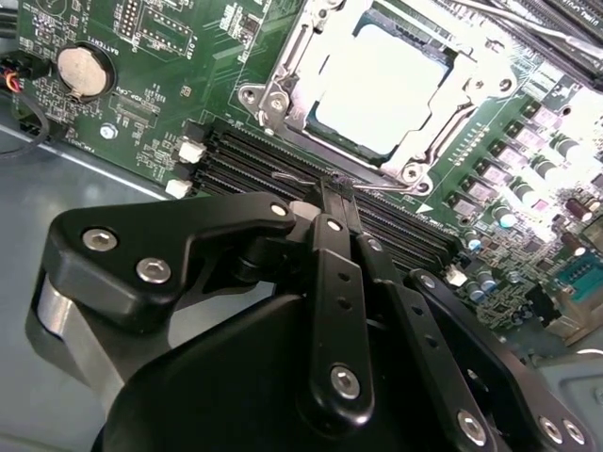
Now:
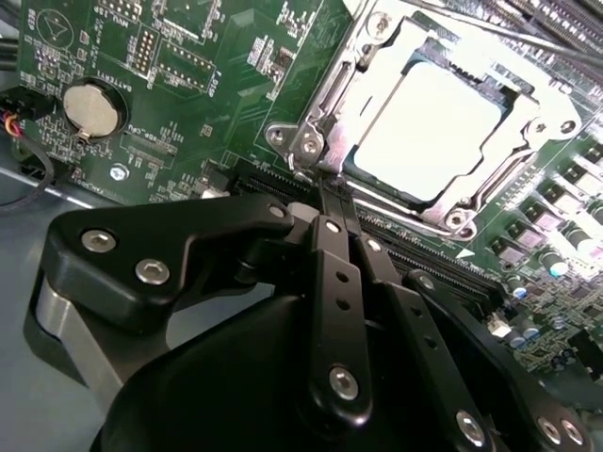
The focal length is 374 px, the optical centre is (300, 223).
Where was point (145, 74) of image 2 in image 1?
[130, 39]
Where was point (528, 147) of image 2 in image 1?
[471, 104]
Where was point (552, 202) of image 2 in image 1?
[497, 157]
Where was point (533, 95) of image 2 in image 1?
[472, 55]
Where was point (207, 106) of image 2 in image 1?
[186, 68]
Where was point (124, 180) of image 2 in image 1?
[113, 139]
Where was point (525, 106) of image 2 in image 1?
[464, 65]
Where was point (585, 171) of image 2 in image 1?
[523, 126]
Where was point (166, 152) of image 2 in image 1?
[150, 112]
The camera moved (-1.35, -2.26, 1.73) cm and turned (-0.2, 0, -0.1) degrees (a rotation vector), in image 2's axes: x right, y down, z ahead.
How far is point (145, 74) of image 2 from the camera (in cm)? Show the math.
Match in image 1: (130, 39)
Lens distortion: small
Without the rotation = (130, 39) rotated by (0.2, 0, 0.1) degrees = (130, 37)
Parallax in y = 37 - 74 = -37 px
Pixels from centre = 37 - 223 = -186 px
Depth = (focal length * move down - pixels from centre * move ahead) / parallax = (374 * (-2.26) - (-186) * 1.73) / (-37) = (-845.24 - (-321.78)) / (-37) = -523.46 / (-37) = 14.1 cm
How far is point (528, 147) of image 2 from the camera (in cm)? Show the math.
Match in image 1: (471, 104)
Lens distortion: small
Without the rotation = (471, 104) rotated by (0.2, 0, 0.1) degrees = (471, 103)
Parallax in x = 471 - 528 = -57 px
Pixels from centre = 471 - 300 = 171 px
Depth = (focal length * move right - pixels from centre * move ahead) / parallax = (374 * (-1.35) - 171 * 1.73) / (-57) = (-504.9 - 295.83) / (-57) = -800.73 / (-57) = 14.0 cm
